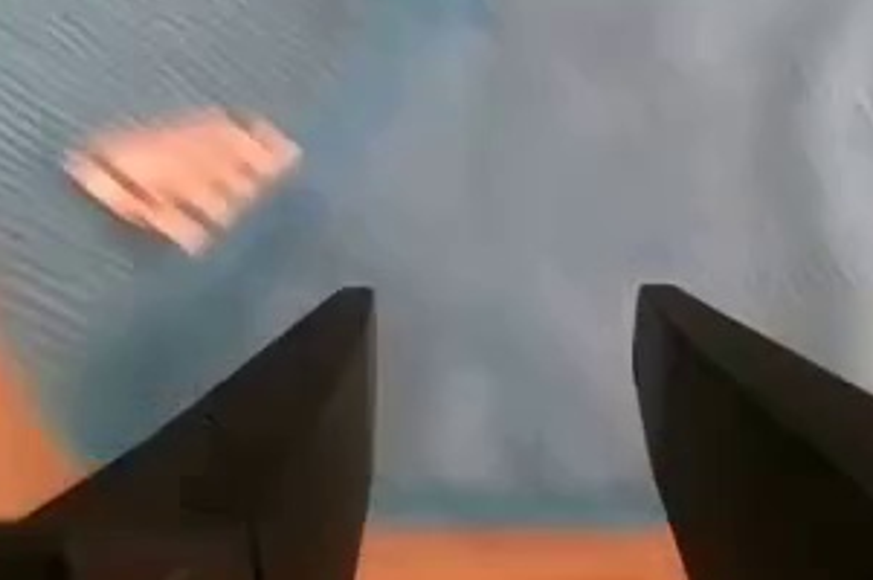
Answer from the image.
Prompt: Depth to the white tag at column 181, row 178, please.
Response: 0.137 m

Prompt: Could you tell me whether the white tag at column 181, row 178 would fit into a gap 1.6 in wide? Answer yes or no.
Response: Yes

